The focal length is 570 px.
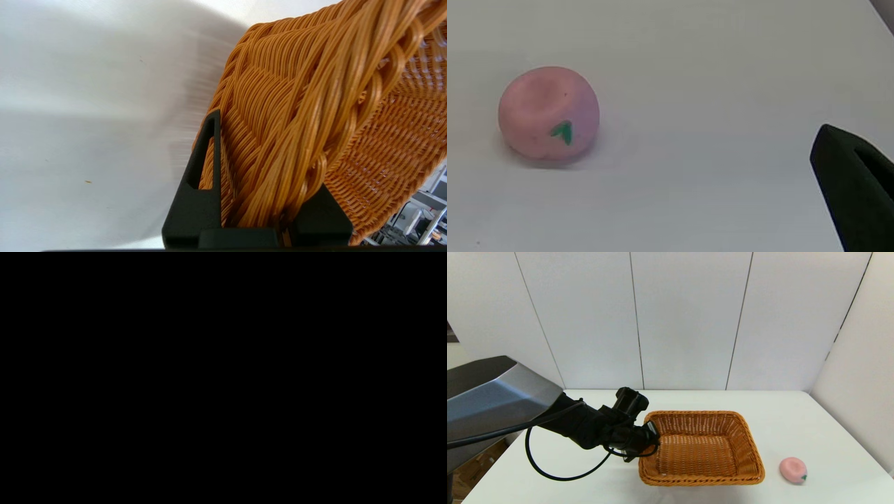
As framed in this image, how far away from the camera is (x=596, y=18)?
0.525 meters

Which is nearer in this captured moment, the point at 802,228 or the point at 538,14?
the point at 802,228

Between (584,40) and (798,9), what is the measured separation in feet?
0.735

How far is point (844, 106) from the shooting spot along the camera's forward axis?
50.4 centimetres

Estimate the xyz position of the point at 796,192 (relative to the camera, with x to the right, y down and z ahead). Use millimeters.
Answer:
(84, 46, 419)

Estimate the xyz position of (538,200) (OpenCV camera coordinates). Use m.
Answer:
(-0.084, 0.047, 0.358)

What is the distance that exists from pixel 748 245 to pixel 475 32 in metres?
0.284

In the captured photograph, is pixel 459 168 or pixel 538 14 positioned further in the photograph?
pixel 538 14

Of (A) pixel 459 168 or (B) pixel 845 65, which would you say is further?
(B) pixel 845 65

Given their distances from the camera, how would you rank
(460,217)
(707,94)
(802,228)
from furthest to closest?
(707,94) → (802,228) → (460,217)

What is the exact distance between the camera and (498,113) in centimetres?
37.2

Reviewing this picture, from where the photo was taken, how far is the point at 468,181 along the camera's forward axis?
0.356 meters

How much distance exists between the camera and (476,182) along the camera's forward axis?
0.356 meters

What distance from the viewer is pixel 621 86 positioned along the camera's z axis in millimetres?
461

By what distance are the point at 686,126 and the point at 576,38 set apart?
0.130 meters

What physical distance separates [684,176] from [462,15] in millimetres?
251

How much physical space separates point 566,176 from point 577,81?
6.4cm

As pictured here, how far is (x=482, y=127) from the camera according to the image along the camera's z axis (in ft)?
1.294

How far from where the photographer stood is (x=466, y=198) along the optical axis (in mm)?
345

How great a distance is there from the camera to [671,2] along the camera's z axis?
0.570m

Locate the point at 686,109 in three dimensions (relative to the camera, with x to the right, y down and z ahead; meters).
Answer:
(0.010, -0.012, 0.457)

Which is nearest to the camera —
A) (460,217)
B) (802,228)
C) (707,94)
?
(460,217)

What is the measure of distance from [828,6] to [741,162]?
259 millimetres
